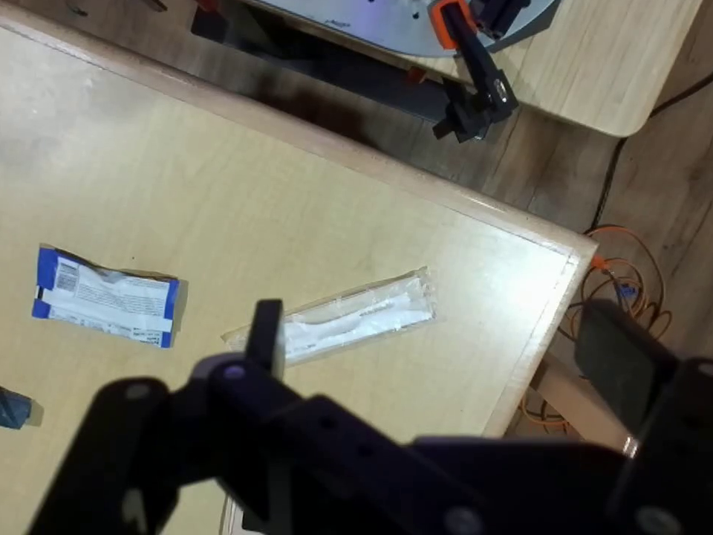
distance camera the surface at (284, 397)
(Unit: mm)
Measured from the camera, the surface at (284, 397) is 105 mm away.

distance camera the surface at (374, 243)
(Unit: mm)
Measured from the camera, the surface at (374, 243) is 519 mm away.

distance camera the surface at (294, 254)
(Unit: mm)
Measured from the camera, the surface at (294, 254) is 522 mm away.

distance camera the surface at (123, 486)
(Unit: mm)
Measured from the camera, the surface at (123, 486) is 81 mm away.

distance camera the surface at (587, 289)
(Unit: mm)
Measured from the camera, the surface at (587, 289) is 1385 mm away.

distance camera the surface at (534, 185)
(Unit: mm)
Measured from the camera, the surface at (534, 185) is 1335 mm away.

